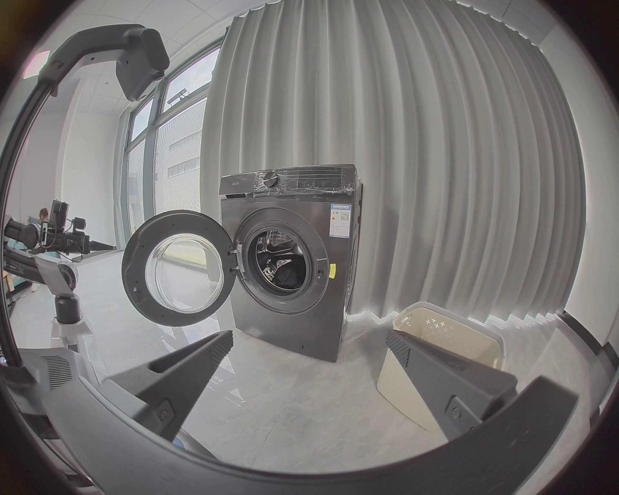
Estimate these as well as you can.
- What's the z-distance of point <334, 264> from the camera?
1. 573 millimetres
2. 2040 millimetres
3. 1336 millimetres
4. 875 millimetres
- 1
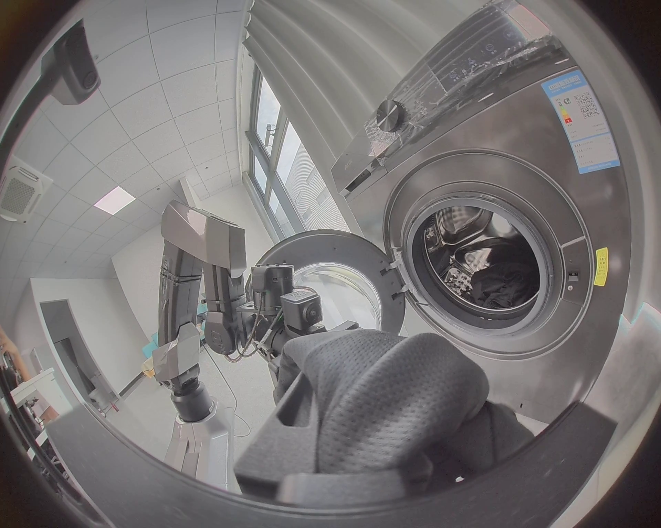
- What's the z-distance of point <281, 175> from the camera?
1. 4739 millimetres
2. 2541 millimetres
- 2
